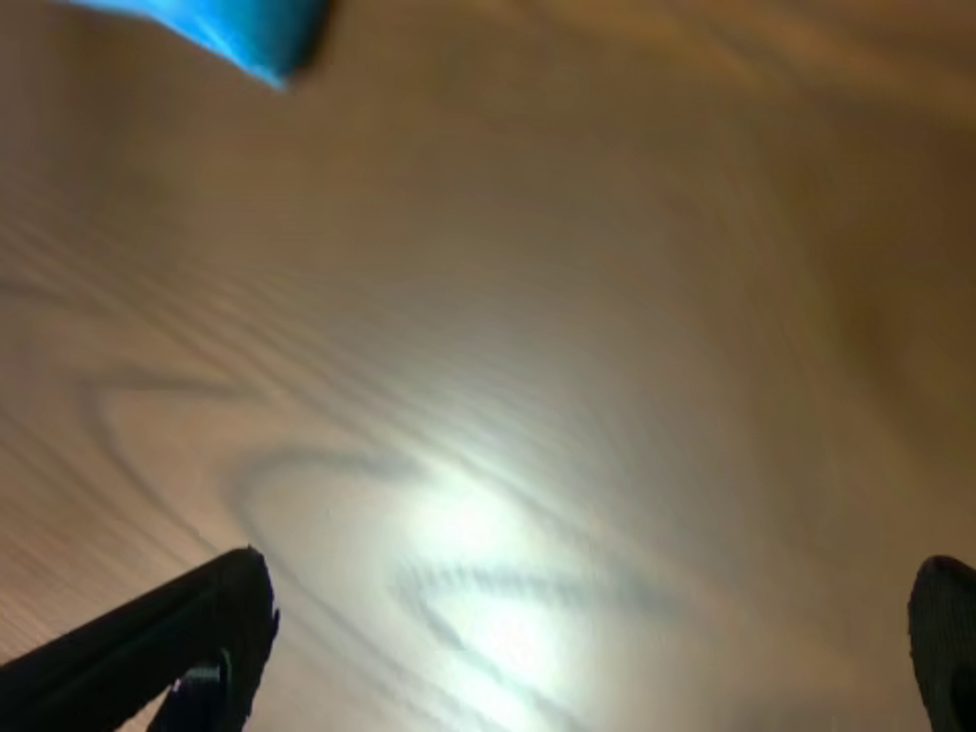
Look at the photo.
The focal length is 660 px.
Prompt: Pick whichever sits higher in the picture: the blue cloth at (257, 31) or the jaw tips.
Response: the blue cloth at (257, 31)

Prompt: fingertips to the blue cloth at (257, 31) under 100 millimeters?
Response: no

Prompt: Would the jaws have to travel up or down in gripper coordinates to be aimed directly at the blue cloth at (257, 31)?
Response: up

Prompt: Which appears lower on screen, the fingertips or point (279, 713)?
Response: point (279, 713)

